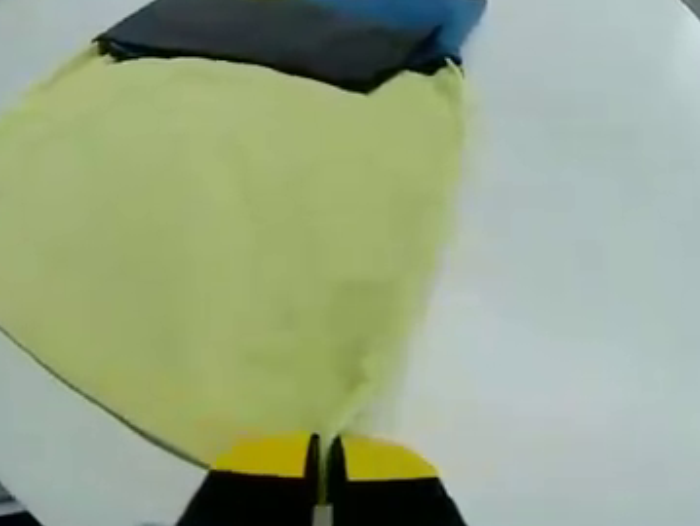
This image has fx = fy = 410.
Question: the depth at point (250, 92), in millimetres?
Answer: roughly 218 millimetres

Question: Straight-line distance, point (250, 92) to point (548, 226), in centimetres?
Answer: roughly 17.5 centimetres

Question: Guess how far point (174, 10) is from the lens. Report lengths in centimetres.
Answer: roughly 32.1 centimetres

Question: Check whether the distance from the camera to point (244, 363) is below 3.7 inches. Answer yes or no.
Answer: no

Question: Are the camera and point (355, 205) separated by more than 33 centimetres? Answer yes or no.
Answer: no

